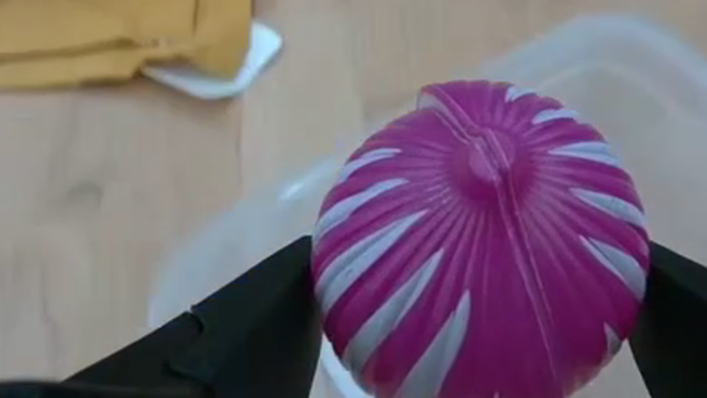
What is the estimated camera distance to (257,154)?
22.5 centimetres

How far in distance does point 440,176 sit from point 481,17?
19.3cm

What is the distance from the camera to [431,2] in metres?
0.261

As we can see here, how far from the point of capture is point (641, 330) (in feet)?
0.303

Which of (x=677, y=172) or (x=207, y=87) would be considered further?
(x=207, y=87)

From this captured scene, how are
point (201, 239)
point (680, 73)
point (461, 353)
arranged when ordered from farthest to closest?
point (680, 73) → point (201, 239) → point (461, 353)

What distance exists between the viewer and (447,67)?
24.2cm

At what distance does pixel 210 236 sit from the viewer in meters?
0.209

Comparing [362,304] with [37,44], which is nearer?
[362,304]

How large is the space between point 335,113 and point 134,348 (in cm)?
17.1

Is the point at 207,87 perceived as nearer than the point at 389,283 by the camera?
No

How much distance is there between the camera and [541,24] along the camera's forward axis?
25.2 cm

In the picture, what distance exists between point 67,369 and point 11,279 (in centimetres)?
3.8

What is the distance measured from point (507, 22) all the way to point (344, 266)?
203mm

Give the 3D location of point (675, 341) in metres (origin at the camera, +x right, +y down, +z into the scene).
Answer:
(0.047, 0.021, 0.082)

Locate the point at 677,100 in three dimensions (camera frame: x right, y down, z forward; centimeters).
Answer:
(13.6, -4.1, 22.9)

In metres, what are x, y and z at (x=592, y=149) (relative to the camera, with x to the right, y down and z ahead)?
(0.037, -0.008, 0.088)

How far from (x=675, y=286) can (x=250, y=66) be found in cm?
19.7

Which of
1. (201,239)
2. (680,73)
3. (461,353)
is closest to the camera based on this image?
(461,353)

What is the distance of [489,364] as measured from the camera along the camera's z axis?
77mm

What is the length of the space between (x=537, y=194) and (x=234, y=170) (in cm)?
15.7

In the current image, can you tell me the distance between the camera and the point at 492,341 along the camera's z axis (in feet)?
0.252

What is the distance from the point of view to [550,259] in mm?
78
